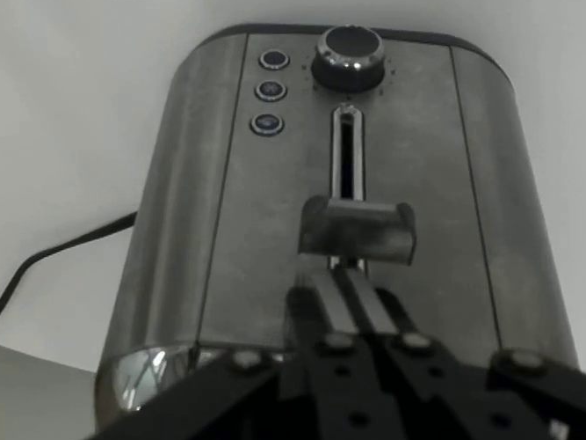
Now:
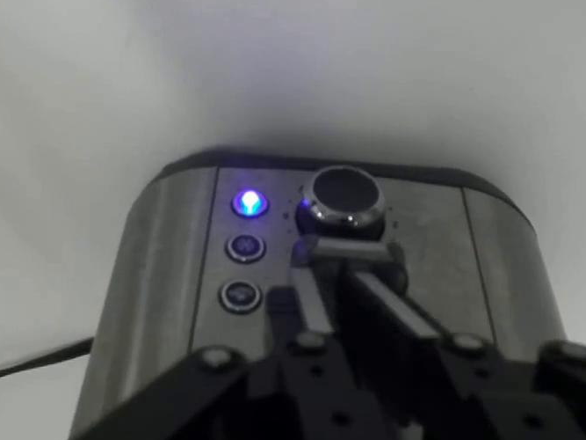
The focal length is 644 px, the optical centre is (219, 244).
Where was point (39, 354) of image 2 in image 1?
[93, 229]
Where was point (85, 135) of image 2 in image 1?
[133, 19]
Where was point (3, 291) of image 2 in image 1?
[63, 170]
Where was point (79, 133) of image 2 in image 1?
[128, 17]
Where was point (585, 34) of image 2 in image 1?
out of view
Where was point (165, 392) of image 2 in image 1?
on the gripper
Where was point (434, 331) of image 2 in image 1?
on the gripper
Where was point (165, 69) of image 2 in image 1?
out of view
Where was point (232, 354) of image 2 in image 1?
on the gripper
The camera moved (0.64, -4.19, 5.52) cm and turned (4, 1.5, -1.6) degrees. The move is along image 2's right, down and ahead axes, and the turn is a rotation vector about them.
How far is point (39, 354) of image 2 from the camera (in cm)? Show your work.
Same point in image 1: (93, 229)
Lens distortion: small
With the camera's turn undone = (93, 229) rotated by (-4, -1.5, 1.6) degrees = (75, 270)
Parallax in y = 270 - 354 = -84 px
Pixels from centre = 270 - 244 = 26 px
Depth = (focal length * move down - pixels from centre * move ahead) / parallax = (644 * (-4.19) - 26 * 5.52) / (-84) = (-2698.36 - 143.52) / (-84) = -2841.88 / (-84) = 33.8 cm
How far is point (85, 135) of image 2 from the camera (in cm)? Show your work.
Same point in image 1: (133, 19)
Lens distortion: small
With the camera's turn undone = (133, 19) rotated by (-4, -1.5, 1.6) degrees = (123, 65)
Parallax in y = 65 - 135 = -70 px
Pixels from centre = 65 - 244 = -179 px
Depth = (focal length * move down - pixels from centre * move ahead) / parallax = (644 * (-4.19) - (-179) * 5.52) / (-70) = (-2698.36 - (-988.08)) / (-70) = -1710.28 / (-70) = 24.4 cm
